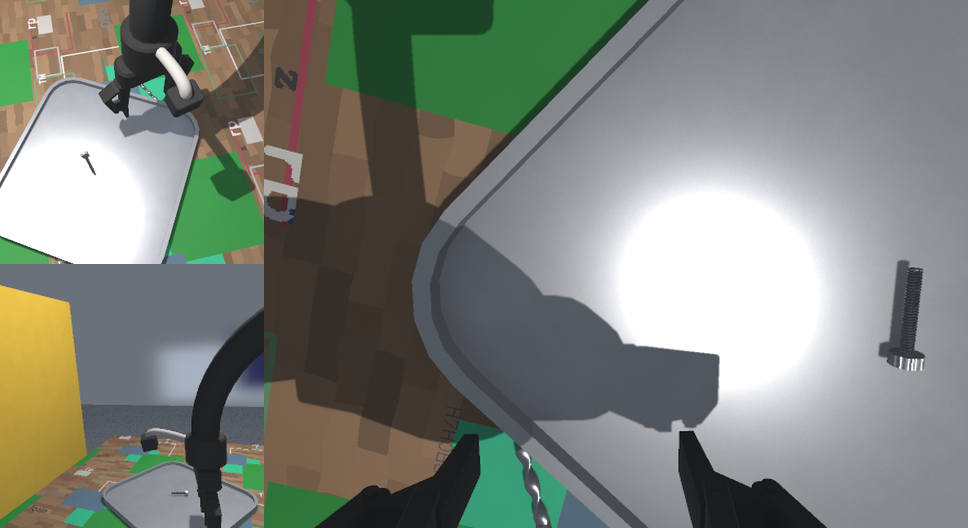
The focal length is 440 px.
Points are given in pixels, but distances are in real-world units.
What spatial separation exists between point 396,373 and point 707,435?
5.02 inches

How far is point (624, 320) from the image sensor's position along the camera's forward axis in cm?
17.0

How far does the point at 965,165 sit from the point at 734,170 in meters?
0.084

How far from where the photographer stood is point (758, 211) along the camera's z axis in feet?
0.533

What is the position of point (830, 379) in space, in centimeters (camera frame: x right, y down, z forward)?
(8.5, 4.6, 17.5)

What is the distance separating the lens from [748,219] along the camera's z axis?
16.3 centimetres

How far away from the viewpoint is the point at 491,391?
170 mm

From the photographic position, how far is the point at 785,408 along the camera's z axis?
17.7cm

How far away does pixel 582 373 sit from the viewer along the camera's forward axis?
174 millimetres

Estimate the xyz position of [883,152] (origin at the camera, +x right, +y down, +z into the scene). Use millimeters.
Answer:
(97, -40, 159)

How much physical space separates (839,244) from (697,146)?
6.5 cm

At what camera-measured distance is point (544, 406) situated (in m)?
0.176

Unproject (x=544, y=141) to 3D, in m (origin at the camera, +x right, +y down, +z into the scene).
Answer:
(-0.025, -0.044, 0.158)

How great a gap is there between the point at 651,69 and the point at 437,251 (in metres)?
0.099

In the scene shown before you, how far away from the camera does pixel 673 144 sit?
15.8 centimetres

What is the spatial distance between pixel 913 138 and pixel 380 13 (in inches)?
7.60

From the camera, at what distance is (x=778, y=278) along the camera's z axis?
0.548ft

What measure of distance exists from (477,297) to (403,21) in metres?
0.100
